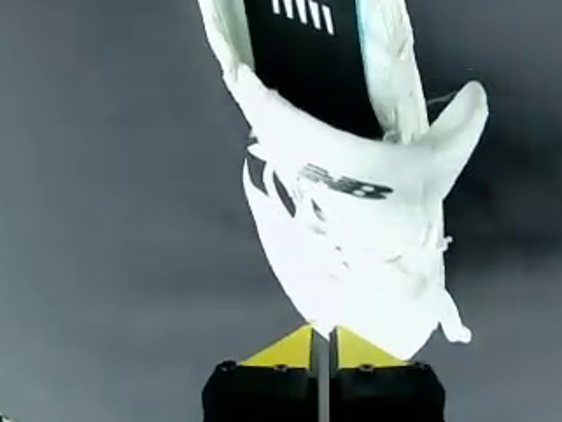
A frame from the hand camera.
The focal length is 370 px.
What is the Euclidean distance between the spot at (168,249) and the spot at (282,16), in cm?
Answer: 17.5 centimetres
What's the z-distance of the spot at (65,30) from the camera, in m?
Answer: 0.227 metres
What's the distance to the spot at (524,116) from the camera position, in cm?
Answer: 19.4 centimetres
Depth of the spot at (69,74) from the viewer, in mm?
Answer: 236 millimetres
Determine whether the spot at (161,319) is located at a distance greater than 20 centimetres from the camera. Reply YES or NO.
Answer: YES
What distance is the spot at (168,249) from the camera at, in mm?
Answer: 259 millimetres
